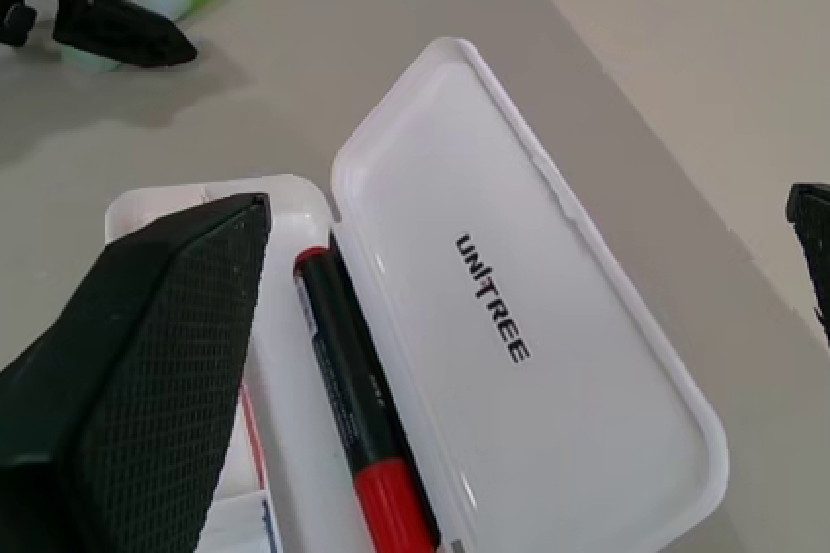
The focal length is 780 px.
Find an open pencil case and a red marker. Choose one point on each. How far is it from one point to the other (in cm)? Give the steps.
Open pencil case: at (520, 340), depth: about 24.4 cm
Red marker: at (362, 411), depth: about 25.6 cm
Gap in the image plane: about 5.8 cm
Depth gap = 25.6 - 24.4 = 1.2 cm
Total distance = sqrt(gap in the image plane^2 + depth gap^2) = sqrt(5.8^2 + 1.2^2) = 5.9 cm
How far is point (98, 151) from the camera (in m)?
0.346
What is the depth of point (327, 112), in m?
0.394
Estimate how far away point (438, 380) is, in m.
0.269
